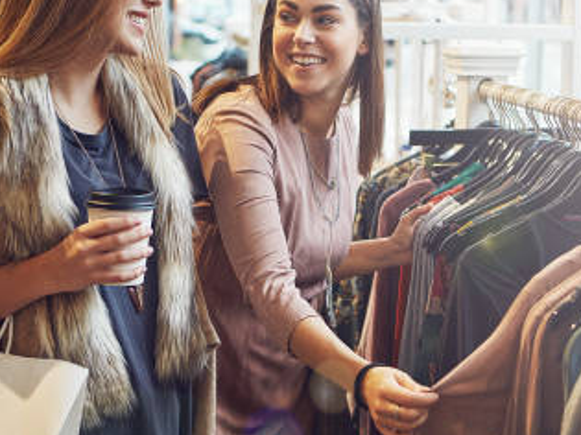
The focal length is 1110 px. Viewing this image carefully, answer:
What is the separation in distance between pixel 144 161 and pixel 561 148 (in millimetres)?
649

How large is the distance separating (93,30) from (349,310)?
1.11m

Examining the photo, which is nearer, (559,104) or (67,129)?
(67,129)

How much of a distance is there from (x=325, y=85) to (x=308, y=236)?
27 cm

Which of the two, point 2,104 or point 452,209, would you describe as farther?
point 452,209

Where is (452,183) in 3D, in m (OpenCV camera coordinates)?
(0.28, -0.06, 1.91)

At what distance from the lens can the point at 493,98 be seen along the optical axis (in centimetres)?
216

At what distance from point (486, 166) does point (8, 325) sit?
880 millimetres

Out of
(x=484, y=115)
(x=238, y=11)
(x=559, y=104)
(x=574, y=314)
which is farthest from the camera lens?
(x=238, y=11)

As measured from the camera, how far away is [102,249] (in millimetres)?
1379

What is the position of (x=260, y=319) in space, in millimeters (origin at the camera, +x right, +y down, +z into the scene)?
(-47, 164, 1772)

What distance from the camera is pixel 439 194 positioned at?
1885 mm

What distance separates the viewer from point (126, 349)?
153cm

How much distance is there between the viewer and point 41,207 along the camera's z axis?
1.44m

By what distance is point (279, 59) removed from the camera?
6.32 feet

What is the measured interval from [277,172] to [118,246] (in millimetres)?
544

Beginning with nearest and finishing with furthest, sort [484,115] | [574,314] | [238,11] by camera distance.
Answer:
1. [574,314]
2. [484,115]
3. [238,11]

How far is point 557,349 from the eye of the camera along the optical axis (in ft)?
4.25

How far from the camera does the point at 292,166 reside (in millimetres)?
1910

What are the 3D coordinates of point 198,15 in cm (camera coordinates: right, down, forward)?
(-96, -213, 1181)

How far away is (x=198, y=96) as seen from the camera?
2.04 m

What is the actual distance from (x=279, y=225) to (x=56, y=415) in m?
0.55
